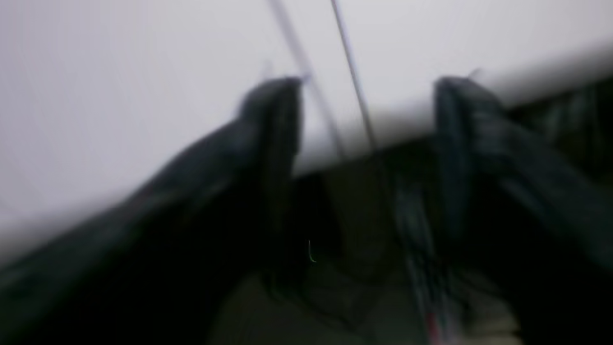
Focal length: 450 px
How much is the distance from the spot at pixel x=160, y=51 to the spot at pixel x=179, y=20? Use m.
Straight line: 0.01 m.

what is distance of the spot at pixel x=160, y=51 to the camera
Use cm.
The depth is 13 cm.

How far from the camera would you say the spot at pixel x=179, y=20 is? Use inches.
5 in.

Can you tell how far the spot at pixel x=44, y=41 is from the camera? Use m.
Maybe 0.13 m.

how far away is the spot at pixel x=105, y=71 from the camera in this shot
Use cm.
I'd say 13 cm.

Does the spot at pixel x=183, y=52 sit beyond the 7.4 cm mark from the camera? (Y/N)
Y

